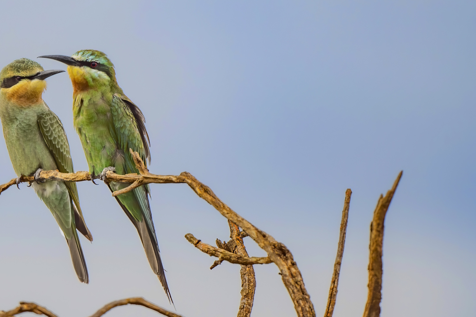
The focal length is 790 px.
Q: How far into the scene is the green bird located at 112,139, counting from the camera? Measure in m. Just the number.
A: 0.809
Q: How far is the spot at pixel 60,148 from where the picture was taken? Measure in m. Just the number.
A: 0.846
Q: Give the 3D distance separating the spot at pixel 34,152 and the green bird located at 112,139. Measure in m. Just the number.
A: 0.090
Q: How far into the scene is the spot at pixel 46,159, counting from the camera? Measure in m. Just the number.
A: 0.845
